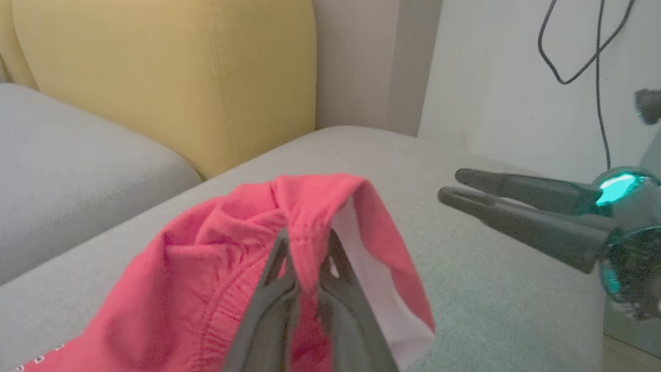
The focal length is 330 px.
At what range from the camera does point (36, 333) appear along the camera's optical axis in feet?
0.781

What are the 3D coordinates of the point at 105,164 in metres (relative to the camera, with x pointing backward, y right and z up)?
(-0.548, -0.402, 0.040)

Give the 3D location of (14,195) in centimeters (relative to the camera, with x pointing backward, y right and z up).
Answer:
(-44.9, -48.5, -1.2)

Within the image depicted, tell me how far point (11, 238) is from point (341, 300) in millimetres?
555

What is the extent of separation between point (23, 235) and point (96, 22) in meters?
0.547

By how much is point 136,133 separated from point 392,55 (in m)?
0.597

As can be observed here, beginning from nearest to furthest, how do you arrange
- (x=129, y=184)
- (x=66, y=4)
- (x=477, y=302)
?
(x=477, y=302) → (x=129, y=184) → (x=66, y=4)

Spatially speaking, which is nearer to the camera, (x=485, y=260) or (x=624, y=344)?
(x=485, y=260)

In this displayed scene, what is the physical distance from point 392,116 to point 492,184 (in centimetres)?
59.3

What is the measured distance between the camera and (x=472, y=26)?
32.63 inches

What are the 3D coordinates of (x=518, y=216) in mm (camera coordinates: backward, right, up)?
(-177, 99, -16)

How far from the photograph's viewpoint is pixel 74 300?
0.269 meters

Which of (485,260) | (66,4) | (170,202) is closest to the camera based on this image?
(485,260)

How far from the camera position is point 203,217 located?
0.127m

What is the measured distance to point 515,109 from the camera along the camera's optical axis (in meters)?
0.857

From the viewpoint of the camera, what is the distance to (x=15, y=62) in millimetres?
1156

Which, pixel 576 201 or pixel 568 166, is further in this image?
pixel 568 166

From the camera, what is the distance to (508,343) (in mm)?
272

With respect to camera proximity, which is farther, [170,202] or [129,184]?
[129,184]

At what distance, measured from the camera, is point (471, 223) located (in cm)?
40.4

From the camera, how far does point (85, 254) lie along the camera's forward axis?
1.075 ft

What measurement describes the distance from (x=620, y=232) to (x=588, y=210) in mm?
50
